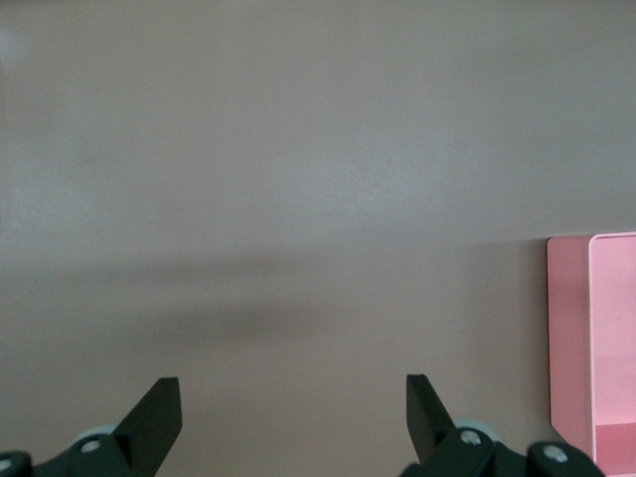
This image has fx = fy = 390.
For this image, determine the depth of the point at 36,320. Report lengths in m. Use a full sentence. Relative to the camera, the point at 36,320 sits at a depth of 0.549 m.
Give the 3D distance separating the point at 199,375 and the point at 36,320. Report lengths in m. Use a full sentence. The straight-line distance between the point at 199,375 and the point at 36,320 is 0.246 m.
How far back from the lens is the point at 378,419? Report lengths in m. Use a full sentence. Relative to the camera, the point at 378,419 sits at a depth of 0.575 m.
How far off is the point at 227,397 from whoever took this picture? Report lengths in m. Use a full sentence. The scene depth at the point at 227,397 is 0.565 m.
what depth is the point at 203,447 at
Report lengths in m. Use a full sentence. The distance from the camera to the point at 203,447 is 0.568 m.
